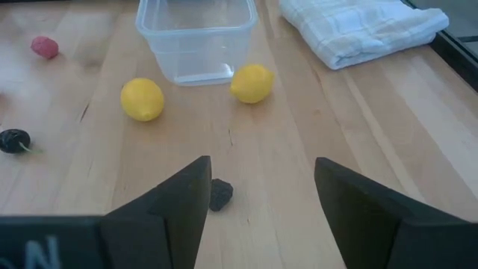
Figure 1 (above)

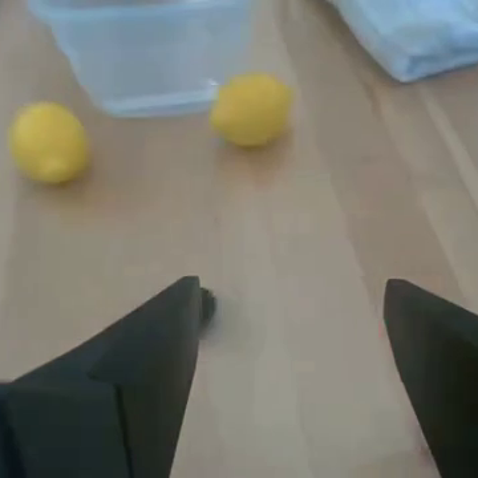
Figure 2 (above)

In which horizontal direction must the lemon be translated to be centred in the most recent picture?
Right.
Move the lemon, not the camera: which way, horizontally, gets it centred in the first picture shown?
Right.
